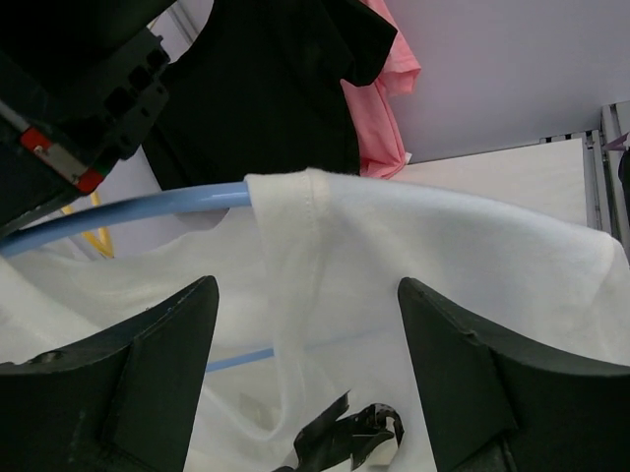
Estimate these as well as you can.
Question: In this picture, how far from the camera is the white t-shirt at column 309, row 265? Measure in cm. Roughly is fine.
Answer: 15 cm

